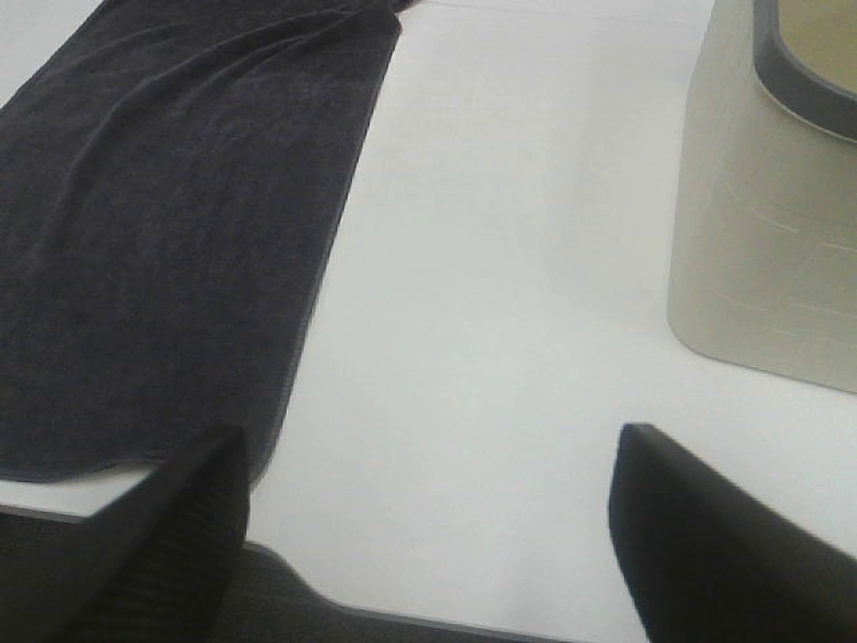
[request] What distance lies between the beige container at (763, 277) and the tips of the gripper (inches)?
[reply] 12.8
